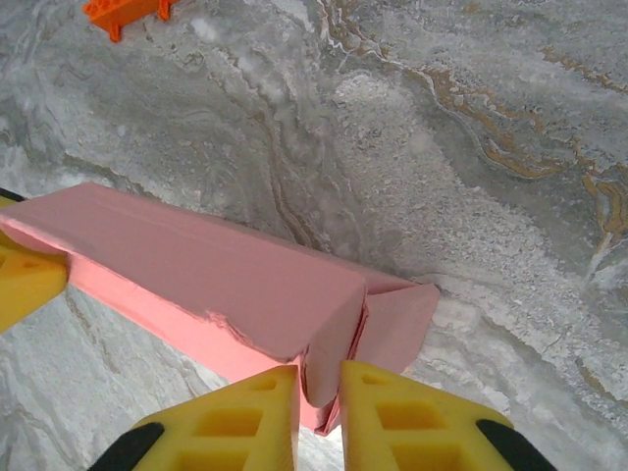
<question>What move in the gripper's own frame would carry the fingertips to the small orange toy brick, in m? No need to be exact. Format: JSON Use signs: + is right and down and forward.</question>
<answer>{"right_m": -0.18, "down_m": -0.11, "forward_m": 0.31}</answer>
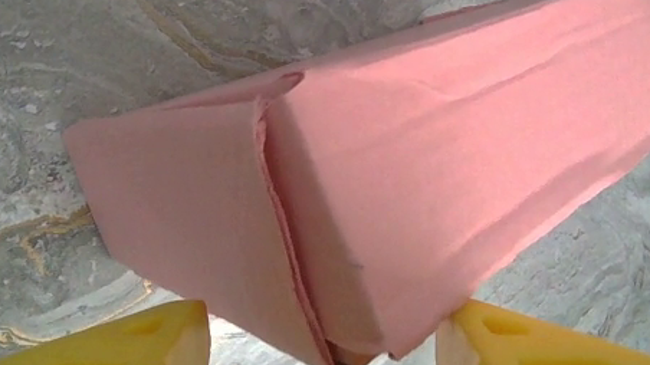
<question>What move in the gripper's own frame would carry the fingertips to the paper box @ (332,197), in m? No need to be exact. Format: JSON Count right and down and forward as positive.</question>
<answer>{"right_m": 0.00, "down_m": -0.03, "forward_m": 0.00}</answer>
